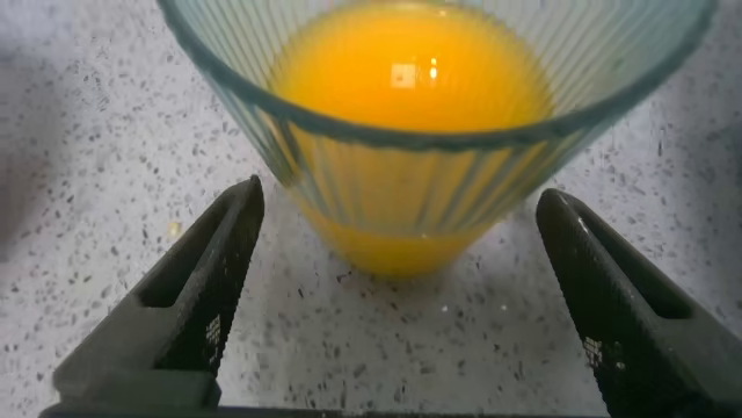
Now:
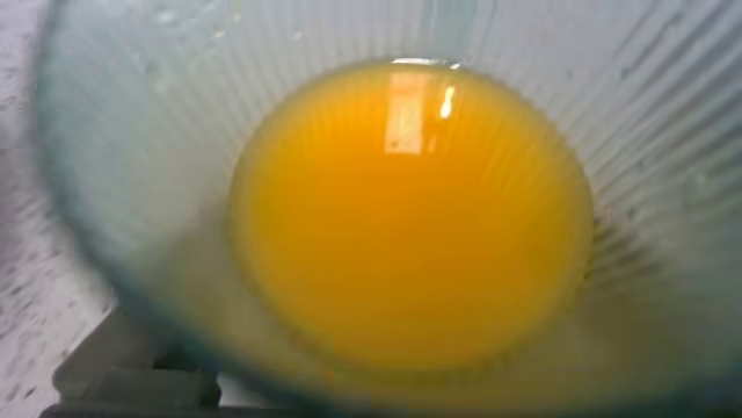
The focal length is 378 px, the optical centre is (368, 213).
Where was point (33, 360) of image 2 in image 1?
[87, 254]
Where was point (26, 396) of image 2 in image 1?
[84, 281]
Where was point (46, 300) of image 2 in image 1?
[96, 207]
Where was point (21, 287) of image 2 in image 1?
[74, 196]
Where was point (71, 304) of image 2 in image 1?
[116, 212]
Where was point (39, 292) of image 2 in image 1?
[89, 201]
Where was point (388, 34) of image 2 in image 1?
out of view
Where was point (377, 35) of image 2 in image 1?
out of view
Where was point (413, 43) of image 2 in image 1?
out of view
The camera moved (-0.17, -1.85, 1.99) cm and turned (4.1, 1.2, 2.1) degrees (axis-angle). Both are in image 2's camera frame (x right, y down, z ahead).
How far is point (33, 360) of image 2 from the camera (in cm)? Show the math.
In image 1: (87, 254)
Lens distortion: small
With the camera's turn undone = (87, 254) rotated by (-4.1, -1.2, -2.1) degrees = (73, 293)
Shift in y = 293 - 360 = -67 px
Pixels from centre = 293 - 213 = 80 px
Depth = (focal length · move down - pixels from centre · move ahead) / shift = (378 · (-1.85) - 80 · 1.99) / (-67) = (-699.3 - 159.2) / (-67) = -858.5 / (-67) = 12.8 cm
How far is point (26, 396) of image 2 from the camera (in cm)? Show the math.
In image 1: (84, 281)
Lens distortion: small
With the camera's turn undone = (84, 281) rotated by (-4.1, -1.2, -2.1) degrees = (70, 322)
Shift in y = 322 - 396 = -74 px
Pixels from centre = 322 - 213 = 109 px
Depth = (focal length · move down - pixels from centre · move ahead) / shift = (378 · (-1.85) - 109 · 1.99) / (-74) = (-699.3 - 216.91) / (-74) = -916.21 / (-74) = 12.4 cm
